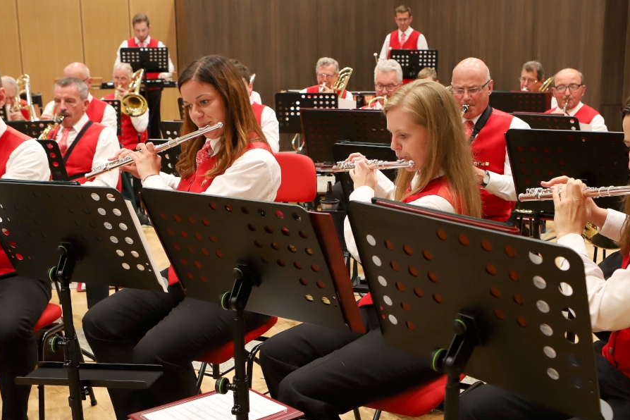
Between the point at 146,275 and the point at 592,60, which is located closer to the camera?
the point at 146,275

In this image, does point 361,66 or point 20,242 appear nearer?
point 20,242

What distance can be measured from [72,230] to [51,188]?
15cm

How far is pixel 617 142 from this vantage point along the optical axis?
3.00 meters

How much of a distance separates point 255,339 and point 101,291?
196cm

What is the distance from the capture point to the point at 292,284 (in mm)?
1865

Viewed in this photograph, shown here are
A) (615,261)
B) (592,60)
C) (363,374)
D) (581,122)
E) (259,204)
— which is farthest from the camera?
(592,60)

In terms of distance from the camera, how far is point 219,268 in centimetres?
196

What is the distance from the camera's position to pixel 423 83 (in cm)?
239

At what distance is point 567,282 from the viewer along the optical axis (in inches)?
50.1

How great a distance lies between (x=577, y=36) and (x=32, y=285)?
7.77 metres

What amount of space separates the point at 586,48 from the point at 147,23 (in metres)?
5.30

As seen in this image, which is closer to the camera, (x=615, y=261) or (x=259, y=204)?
(x=259, y=204)

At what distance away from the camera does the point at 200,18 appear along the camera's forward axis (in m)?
11.1

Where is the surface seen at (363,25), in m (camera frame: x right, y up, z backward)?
(0.74, 2.76, -11.89)

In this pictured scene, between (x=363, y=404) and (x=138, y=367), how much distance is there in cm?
70

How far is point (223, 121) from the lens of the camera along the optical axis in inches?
115

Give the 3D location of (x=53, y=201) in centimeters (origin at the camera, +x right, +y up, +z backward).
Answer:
(-71, 2, -216)

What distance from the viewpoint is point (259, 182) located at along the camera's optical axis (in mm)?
2833

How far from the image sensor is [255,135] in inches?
117

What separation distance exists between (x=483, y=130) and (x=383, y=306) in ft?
8.81

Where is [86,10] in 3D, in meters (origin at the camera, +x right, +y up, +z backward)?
(-3.14, 2.72, -11.04)

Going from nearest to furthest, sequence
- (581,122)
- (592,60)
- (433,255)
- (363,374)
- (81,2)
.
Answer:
1. (433,255)
2. (363,374)
3. (581,122)
4. (592,60)
5. (81,2)
